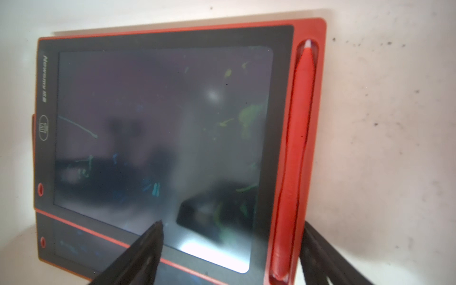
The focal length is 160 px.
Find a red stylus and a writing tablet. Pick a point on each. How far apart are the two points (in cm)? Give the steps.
Red stylus: at (304, 72), depth ≈ 7.9 cm
Writing tablet: at (162, 109), depth ≈ 10.6 cm
Difference across the image ≈ 8.3 cm
Depth difference = 10.6 − 7.9 = 2.7 cm
Straight-line distance = √(difference across the image² + depth difference²) = √(8.3² + 2.7²) = 8.7 cm
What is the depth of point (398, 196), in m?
0.085
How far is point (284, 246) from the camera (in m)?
0.083
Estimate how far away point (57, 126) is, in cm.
13.5
